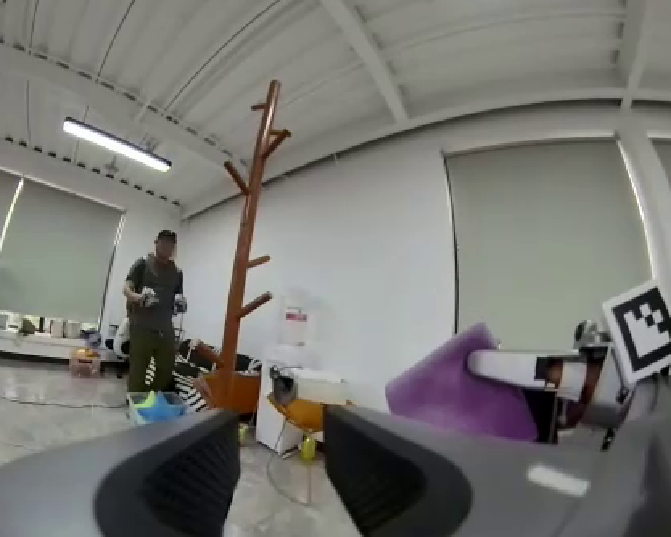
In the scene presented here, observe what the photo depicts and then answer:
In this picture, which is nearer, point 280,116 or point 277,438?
point 277,438

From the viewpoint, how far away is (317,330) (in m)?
1.96

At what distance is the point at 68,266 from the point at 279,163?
322.4 centimetres

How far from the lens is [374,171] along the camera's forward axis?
2114 millimetres

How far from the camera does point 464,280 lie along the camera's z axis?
65.30 inches

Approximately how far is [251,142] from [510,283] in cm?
258.7

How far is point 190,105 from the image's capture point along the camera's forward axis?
5.697 feet

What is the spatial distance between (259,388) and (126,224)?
3.18 metres

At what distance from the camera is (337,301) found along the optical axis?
1.96m

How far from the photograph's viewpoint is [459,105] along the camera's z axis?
5.368 feet

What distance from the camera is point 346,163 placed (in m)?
2.28

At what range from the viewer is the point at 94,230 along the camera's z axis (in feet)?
8.02

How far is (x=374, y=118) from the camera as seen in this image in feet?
6.53

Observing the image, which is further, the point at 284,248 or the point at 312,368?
the point at 284,248

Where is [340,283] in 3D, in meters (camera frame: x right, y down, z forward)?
(0.042, 0.123, 1.986)

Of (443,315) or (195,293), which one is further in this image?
(195,293)

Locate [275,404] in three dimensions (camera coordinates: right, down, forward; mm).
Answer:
(-321, 782, 1228)

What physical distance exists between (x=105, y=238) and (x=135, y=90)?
2338mm

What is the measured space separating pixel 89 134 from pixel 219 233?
1.93 metres

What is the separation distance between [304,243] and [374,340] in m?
1.09

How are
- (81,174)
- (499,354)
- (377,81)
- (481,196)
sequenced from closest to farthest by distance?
(499,354)
(377,81)
(481,196)
(81,174)

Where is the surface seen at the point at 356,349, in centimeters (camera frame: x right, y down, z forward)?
(16.9, 60.7, 177.5)

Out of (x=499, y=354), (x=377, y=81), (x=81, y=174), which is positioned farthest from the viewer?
(x=81, y=174)
